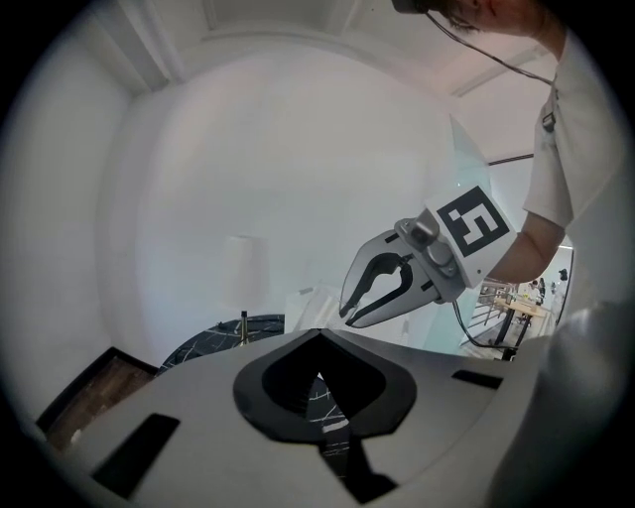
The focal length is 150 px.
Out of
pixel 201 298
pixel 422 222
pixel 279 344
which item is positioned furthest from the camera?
pixel 201 298

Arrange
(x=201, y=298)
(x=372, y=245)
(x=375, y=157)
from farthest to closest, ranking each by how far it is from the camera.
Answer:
(x=375, y=157)
(x=201, y=298)
(x=372, y=245)

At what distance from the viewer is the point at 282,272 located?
709 millimetres

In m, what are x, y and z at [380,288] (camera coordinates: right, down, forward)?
(0.376, 0.199, 0.845)

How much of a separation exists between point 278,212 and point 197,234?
1.331 ft

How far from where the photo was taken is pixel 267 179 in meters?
0.637

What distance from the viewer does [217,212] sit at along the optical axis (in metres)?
0.608

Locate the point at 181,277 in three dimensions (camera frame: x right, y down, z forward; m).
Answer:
(-0.696, 0.114, 0.604)

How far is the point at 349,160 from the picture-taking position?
705 mm

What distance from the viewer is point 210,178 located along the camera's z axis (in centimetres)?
57.6

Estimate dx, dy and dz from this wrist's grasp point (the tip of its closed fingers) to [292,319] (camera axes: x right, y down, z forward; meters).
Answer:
(-0.083, 0.140, 0.311)

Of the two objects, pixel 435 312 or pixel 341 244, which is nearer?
pixel 341 244

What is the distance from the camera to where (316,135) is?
2.134 ft

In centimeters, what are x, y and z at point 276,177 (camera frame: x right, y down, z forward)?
(-19.4, -36.8, 64.5)

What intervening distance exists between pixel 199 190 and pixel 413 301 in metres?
0.866

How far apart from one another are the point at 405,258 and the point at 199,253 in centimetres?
80.8

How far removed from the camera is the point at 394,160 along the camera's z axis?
2.480ft

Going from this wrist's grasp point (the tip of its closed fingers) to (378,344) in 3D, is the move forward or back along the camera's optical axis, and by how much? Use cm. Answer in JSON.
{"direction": "back", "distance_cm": 3.1}

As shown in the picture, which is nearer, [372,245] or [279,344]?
[279,344]

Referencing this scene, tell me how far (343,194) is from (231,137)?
640 millimetres

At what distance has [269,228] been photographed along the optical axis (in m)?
0.671

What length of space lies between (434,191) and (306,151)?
0.890 m

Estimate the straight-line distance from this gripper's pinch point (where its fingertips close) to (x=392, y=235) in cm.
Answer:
12.2

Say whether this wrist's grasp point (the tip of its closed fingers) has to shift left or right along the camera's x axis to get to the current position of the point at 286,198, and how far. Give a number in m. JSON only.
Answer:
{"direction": "left", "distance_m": 0.155}

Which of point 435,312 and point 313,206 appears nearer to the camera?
point 313,206

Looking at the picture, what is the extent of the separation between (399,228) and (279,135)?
2.556ft

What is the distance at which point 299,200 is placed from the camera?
68.3 cm
